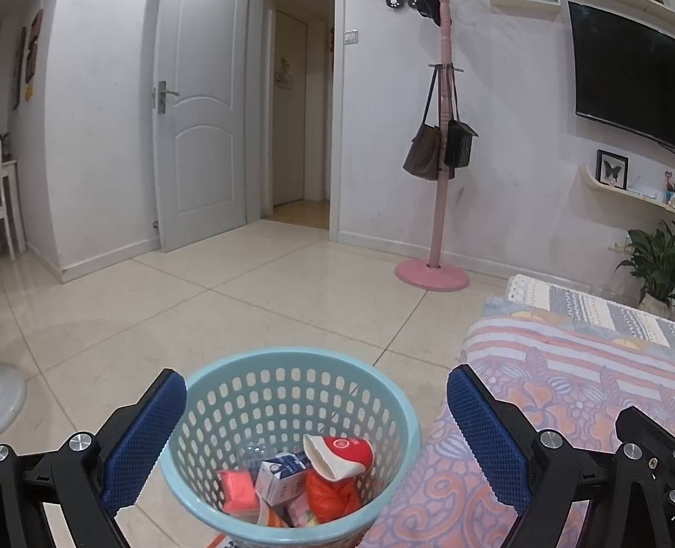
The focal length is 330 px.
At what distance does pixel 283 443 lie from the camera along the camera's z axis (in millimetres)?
470

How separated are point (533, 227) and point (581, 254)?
11.97 inches

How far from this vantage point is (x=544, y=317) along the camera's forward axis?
1.328ft

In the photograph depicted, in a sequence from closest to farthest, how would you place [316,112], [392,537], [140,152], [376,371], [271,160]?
[392,537]
[376,371]
[140,152]
[271,160]
[316,112]

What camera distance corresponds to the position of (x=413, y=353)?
101.9 cm

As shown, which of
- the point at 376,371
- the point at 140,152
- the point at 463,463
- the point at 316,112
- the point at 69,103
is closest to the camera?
the point at 463,463

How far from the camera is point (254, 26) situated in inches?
77.67

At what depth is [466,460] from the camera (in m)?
0.200

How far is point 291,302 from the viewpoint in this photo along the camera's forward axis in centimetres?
130.5

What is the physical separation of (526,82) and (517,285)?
1387 millimetres

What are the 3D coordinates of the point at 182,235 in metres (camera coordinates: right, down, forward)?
(-0.956, -0.240, 1.902)

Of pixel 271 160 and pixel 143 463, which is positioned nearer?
pixel 143 463

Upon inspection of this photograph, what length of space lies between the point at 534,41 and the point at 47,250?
2.871m

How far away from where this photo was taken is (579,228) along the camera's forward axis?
136.6 cm

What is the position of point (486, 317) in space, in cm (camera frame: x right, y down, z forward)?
(20.1, 5.7, 41.7)

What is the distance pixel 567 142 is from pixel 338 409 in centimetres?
164.4

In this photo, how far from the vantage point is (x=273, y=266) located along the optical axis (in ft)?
5.418

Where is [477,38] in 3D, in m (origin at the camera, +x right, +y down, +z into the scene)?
(0.745, -1.217, 1.298)

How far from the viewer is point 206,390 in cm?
37.2

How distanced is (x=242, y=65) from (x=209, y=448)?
243.8cm

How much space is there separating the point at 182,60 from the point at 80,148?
0.795 metres

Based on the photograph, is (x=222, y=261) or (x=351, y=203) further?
(x=351, y=203)

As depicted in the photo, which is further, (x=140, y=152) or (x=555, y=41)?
(x=140, y=152)
